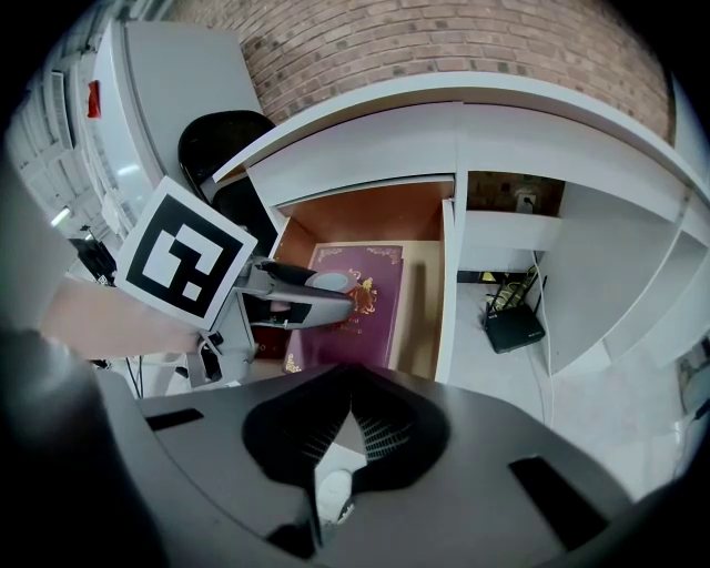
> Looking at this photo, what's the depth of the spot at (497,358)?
Roughly 56.0 cm
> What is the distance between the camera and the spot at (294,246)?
Roughly 32.4 cm
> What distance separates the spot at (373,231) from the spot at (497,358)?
Roughly 75.9 cm
